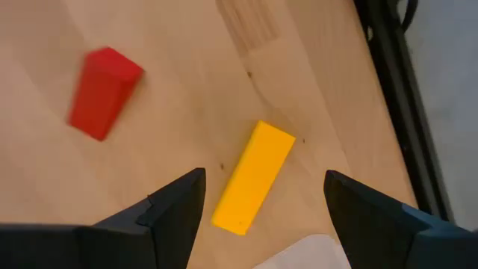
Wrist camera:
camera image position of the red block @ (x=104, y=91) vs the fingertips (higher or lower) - higher
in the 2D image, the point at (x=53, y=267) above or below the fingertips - below
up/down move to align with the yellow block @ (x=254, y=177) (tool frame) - down by 4 cm
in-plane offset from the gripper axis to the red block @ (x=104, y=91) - left by 11 cm and up by 3 cm
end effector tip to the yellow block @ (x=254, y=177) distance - 9 cm
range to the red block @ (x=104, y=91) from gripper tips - 13 cm
